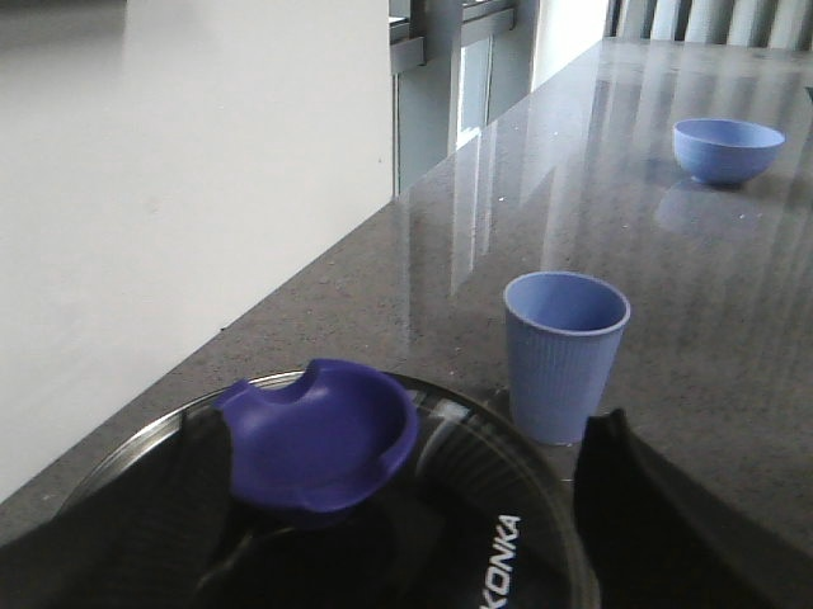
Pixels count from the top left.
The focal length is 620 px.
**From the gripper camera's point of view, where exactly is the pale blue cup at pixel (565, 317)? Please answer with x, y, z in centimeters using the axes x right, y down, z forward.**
(11.5, 2.8, 45.5)

